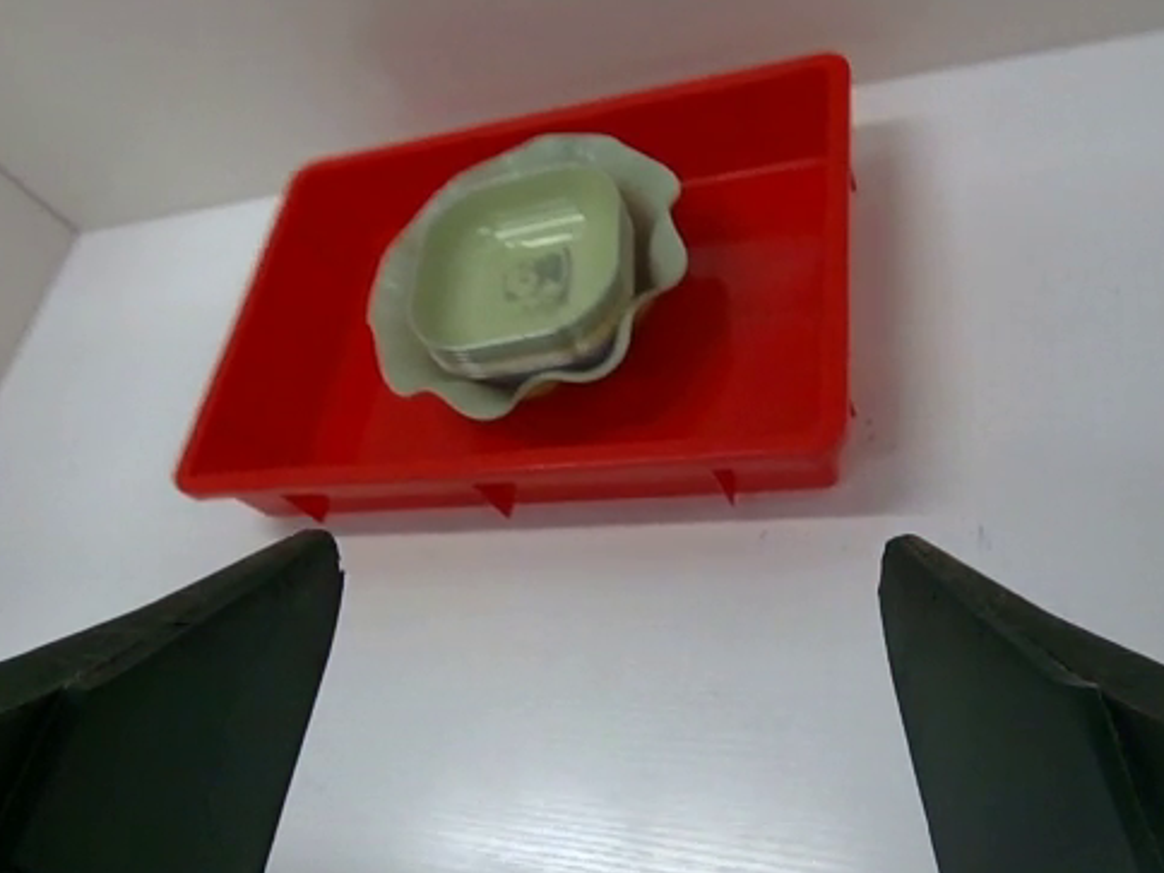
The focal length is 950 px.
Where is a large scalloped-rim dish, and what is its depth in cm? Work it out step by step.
Pixel: (650, 188)
Endpoints: (373, 333), (672, 218)
Apparent size = sqrt((672 - 373)**2 + (333 - 218)**2) = 320 px
Physical size ~ 21.1 cm
Distance from the camera = focal length * physical size / apparent size = 950 * 21.1 / 320 = 62.6 cm
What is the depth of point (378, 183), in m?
0.731
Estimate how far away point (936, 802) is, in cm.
12.2
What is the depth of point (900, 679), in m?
0.139
